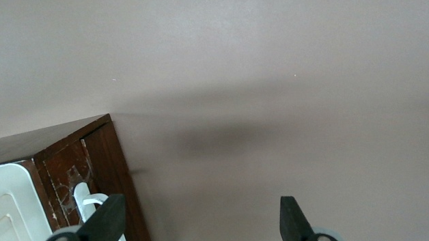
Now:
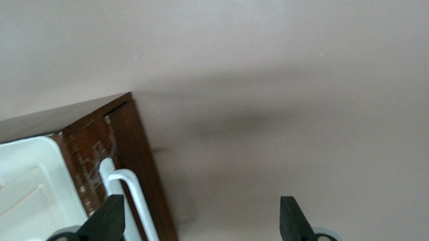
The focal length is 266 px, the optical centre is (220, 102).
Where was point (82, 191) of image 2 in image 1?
[54, 218]
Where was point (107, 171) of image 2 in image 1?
[82, 196]
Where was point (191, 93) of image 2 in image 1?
[170, 114]
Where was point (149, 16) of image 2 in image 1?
[127, 40]
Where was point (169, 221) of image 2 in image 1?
out of view
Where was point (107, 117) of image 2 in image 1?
[83, 140]
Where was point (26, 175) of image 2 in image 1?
out of view
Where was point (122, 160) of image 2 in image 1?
[98, 183]
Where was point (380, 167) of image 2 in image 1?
[355, 183]
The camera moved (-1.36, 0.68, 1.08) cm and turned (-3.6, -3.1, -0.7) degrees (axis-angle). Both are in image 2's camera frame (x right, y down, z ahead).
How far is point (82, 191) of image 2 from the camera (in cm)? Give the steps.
Match in image 1: (54, 218)
Lens distortion: small
With the camera's turn undone = (54, 218) rotated by (3.6, 3.1, 0.7) degrees = (76, 194)
Disparity in x = 76 - 82 = -6 px, too small to triangulate
Depth ≈ 31.5 cm
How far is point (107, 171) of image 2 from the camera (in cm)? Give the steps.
Match in image 1: (82, 196)
Lens distortion: small
With the camera's turn undone = (82, 196) rotated by (3.6, 3.1, 0.7) degrees = (101, 174)
Disparity in x = 101 - 107 = -6 px, too small to triangulate
Depth ≈ 36.0 cm
